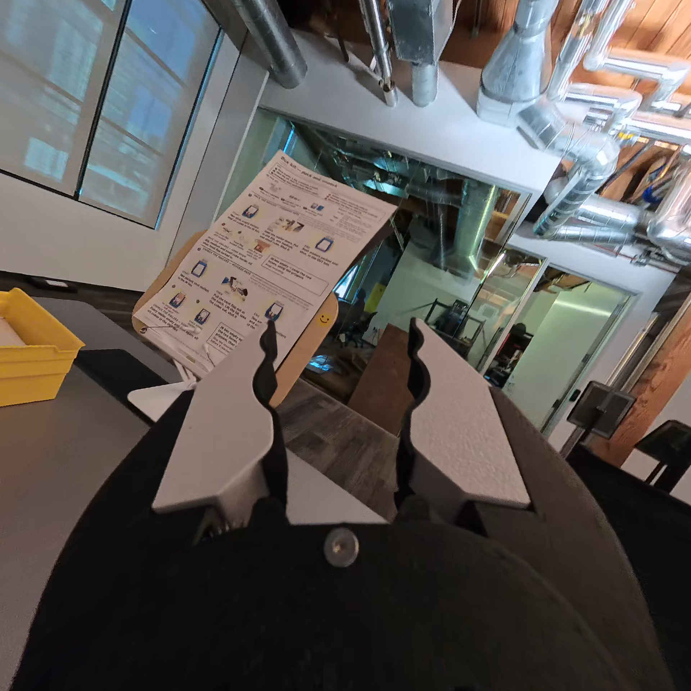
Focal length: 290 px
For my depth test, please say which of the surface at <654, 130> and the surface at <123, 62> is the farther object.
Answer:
The surface at <123, 62>
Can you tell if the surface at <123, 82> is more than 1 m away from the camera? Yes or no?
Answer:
Yes
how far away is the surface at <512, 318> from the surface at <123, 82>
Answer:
4.40 m
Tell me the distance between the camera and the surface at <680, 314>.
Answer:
2.10 m
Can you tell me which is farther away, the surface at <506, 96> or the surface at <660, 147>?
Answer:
The surface at <660, 147>
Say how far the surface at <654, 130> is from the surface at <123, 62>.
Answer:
3.91 m
